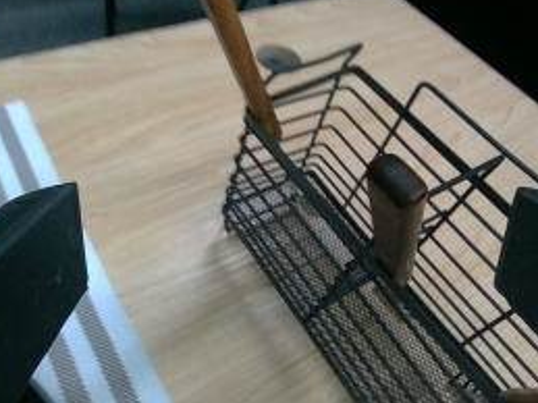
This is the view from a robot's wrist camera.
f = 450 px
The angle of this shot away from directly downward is 38°.
